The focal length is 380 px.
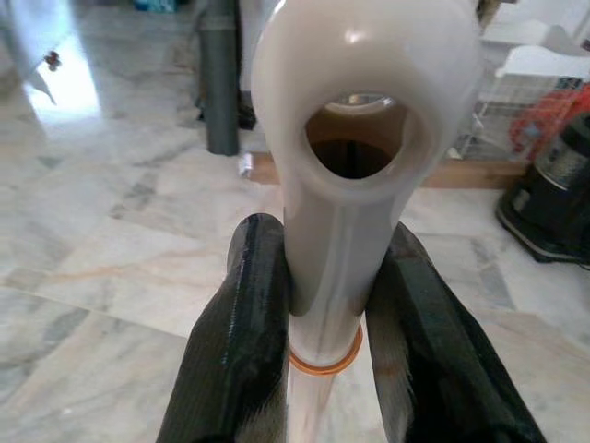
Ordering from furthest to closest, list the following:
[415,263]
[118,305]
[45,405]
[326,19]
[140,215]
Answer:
[140,215] > [118,305] > [45,405] > [415,263] > [326,19]

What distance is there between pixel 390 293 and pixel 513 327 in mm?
1126

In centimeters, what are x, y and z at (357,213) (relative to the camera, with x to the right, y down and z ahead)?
(0.9, -0.1, 6.2)

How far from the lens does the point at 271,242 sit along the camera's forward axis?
8.3 centimetres

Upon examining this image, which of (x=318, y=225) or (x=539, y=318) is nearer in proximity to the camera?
(x=318, y=225)

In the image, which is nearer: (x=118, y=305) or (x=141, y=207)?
(x=118, y=305)

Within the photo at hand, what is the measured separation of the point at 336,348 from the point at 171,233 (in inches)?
43.40

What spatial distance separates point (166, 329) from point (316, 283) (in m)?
0.930

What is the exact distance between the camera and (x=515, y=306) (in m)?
1.066

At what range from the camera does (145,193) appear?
125.3 centimetres

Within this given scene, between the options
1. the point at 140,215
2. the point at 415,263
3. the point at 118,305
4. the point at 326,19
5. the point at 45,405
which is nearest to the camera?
the point at 326,19

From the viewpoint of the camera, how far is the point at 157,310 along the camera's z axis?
942 millimetres

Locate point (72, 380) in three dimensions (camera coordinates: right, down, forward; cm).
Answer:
(-49.8, 34.9, 81.4)

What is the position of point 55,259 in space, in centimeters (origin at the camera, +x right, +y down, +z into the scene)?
(-67.0, 10.7, 102.1)

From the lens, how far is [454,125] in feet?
0.202

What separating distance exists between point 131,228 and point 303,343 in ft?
3.771

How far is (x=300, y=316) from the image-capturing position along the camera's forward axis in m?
0.091

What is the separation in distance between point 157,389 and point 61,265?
461 mm

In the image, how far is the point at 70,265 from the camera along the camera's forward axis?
3.324ft

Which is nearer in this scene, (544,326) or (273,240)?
(273,240)

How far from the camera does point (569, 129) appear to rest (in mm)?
1100

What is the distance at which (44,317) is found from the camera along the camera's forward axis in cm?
90.1

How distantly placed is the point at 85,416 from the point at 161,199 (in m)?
0.666
